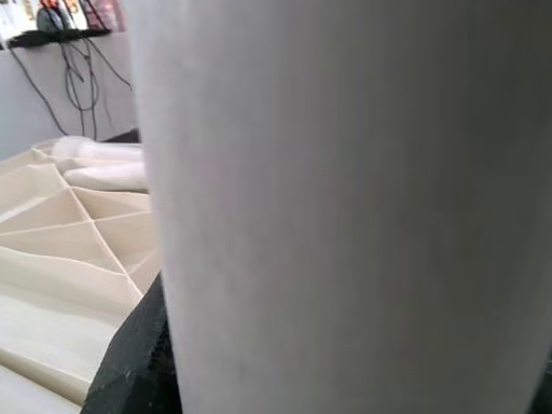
The surface at (229, 361) and the leg at pixel (356, 183) sit about 3 cm from each other.
The depth of the surface at (229, 361) is 6 cm.
The distance from the camera to the leg at pixel (356, 183) is 4 cm.
